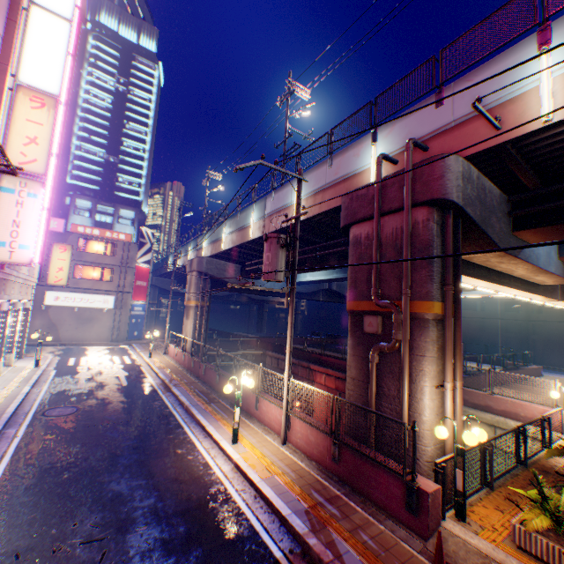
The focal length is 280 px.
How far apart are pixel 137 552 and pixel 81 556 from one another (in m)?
0.96

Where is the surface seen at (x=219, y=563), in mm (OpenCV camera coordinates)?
(-1159, 5253, 5262)

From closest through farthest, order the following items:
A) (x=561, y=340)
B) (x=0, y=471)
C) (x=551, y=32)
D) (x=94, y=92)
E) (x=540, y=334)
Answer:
(x=551, y=32) → (x=0, y=471) → (x=561, y=340) → (x=540, y=334) → (x=94, y=92)

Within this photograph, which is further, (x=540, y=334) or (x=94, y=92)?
(x=94, y=92)

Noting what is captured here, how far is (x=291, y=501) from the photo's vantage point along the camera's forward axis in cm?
680

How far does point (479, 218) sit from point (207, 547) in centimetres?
1078

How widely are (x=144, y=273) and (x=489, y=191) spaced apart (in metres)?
36.0

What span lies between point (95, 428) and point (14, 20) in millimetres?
15198

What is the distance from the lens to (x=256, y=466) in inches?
324

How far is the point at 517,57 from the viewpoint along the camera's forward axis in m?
7.30

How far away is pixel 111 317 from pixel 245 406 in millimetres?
26464

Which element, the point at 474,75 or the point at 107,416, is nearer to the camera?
the point at 474,75

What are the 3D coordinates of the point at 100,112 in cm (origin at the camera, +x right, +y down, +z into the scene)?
(-3674, -3425, 5694)

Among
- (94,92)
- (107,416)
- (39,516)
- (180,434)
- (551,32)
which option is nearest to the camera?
(39,516)

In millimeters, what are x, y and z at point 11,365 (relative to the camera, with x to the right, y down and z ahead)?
(-17181, 5297, 17938)

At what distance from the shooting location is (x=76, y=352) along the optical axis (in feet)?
83.6

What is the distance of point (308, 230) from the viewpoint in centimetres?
1712

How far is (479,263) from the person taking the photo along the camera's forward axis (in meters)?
11.2

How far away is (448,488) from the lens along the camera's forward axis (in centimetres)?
680

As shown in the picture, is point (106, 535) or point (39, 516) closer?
point (106, 535)

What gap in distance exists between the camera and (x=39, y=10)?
1132 cm

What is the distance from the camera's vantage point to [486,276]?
11875 millimetres

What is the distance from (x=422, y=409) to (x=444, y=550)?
2.89m
